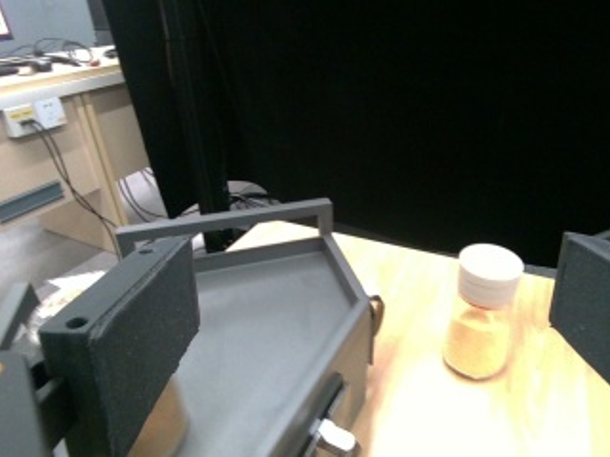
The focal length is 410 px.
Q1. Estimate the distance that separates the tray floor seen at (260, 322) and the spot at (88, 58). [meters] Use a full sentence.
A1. From the tray floor seen at (260, 322) to the spot at (88, 58) it is 1.73m.

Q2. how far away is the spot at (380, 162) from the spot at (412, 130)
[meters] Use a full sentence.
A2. Taking depth into account, the spot at (412, 130) and the spot at (380, 162) are 0.15m apart.

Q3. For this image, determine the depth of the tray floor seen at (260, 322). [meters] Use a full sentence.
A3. From the viewpoint of this photo, the tray floor seen at (260, 322) is 0.34m away.

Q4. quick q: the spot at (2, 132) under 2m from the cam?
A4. yep

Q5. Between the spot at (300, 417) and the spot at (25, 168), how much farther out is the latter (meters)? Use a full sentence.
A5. The depth gap between the spot at (300, 417) and the farther spot at (25, 168) is 1.12m.

